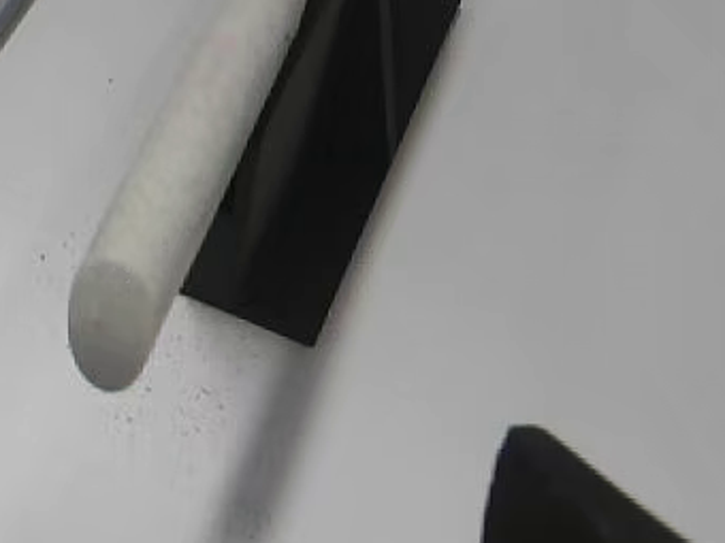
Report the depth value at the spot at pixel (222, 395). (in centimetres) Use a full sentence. Seen from the camera, the spot at pixel (222, 395) lies at a depth of 34.4 cm.
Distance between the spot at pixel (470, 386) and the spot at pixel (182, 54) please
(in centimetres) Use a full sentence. The Euclidean distance from the spot at pixel (470, 386) to the spot at pixel (182, 54) measures 16.4 cm.
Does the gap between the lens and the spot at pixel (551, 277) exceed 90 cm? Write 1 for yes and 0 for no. 0
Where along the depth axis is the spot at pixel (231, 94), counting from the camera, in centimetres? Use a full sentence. The camera's distance to the spot at pixel (231, 94) comes out to 22.0 cm.
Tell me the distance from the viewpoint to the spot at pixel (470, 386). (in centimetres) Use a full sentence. The spot at pixel (470, 386) is at a depth of 36.0 cm.
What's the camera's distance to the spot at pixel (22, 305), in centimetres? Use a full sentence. The estimated depth of the spot at pixel (22, 305) from the camera is 34.4 cm.
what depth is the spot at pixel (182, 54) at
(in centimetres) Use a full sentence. The camera is separated from the spot at pixel (182, 54) by 39.4 cm.
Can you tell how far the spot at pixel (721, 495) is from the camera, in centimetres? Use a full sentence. Along the camera's viewing axis, the spot at pixel (721, 495) is 36.0 cm out.
